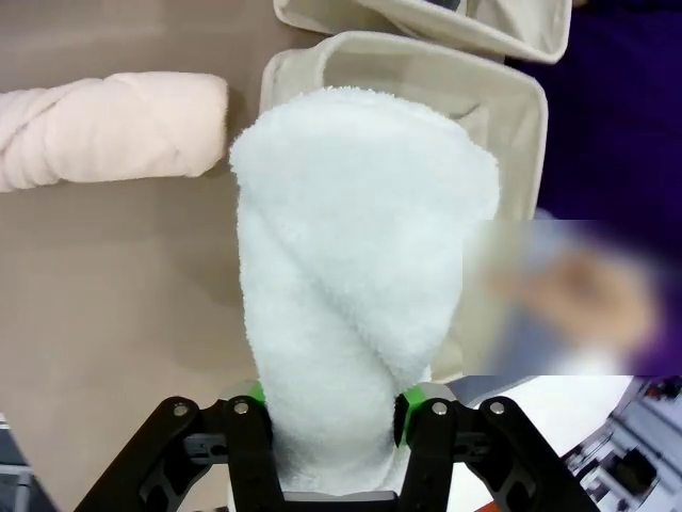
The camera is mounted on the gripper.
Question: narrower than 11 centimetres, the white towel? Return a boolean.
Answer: True

